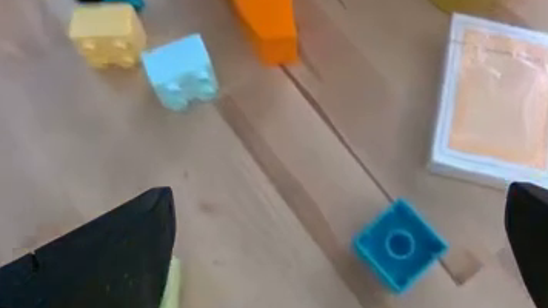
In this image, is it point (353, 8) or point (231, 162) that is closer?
point (231, 162)

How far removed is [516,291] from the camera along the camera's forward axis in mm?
244

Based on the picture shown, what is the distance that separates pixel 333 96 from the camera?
28.0 centimetres

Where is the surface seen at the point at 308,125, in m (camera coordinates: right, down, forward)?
(0.019, -0.016, 0.274)

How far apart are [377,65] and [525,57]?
0.263 feet

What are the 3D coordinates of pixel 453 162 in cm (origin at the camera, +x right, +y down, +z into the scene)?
(9.0, 0.4, 24.5)

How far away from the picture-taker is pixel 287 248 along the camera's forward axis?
254 millimetres

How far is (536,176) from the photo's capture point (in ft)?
0.792

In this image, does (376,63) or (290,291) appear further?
(376,63)

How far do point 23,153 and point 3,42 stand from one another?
72 millimetres

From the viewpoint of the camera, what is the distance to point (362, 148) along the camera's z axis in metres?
0.269

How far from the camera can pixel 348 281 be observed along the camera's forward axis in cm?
24.8

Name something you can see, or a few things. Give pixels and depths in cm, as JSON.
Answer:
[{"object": "card", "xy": [502, 99], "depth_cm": 25.5}]

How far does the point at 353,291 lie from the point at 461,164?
0.271 feet

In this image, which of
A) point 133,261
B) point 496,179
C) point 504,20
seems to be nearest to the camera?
point 133,261

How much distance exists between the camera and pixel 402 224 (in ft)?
0.772

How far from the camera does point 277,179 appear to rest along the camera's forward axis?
26.6cm

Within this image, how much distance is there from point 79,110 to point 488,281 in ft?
0.767
